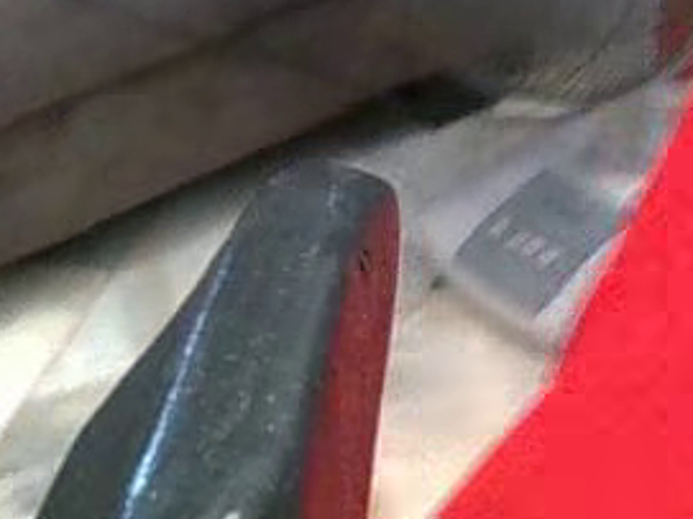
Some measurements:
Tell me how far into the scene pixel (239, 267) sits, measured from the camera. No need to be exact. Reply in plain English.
The depth is 8 cm.

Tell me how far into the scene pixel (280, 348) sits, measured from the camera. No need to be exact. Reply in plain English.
The depth is 7 cm.

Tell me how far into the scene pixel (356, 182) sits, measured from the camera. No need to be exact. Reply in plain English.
The depth is 9 cm.

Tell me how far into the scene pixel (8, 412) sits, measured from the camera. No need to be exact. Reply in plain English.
The depth is 87 cm.

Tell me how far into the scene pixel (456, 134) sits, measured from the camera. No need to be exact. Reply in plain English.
The depth is 99 cm.

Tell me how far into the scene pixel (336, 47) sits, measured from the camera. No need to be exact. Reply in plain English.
The depth is 87 cm.

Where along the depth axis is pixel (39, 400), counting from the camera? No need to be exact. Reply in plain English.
Estimated at 87 cm.

